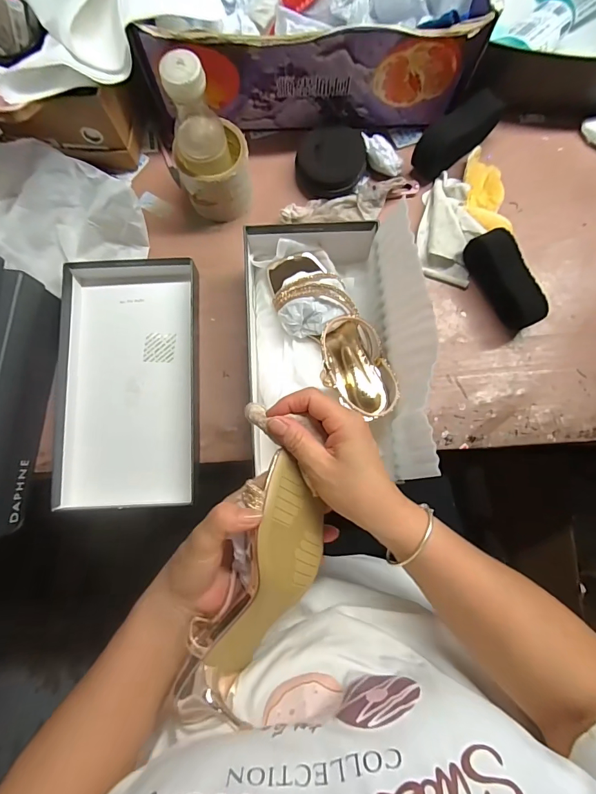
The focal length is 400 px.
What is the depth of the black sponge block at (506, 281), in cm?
51.5
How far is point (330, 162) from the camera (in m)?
0.526
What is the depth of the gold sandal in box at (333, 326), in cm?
45.2
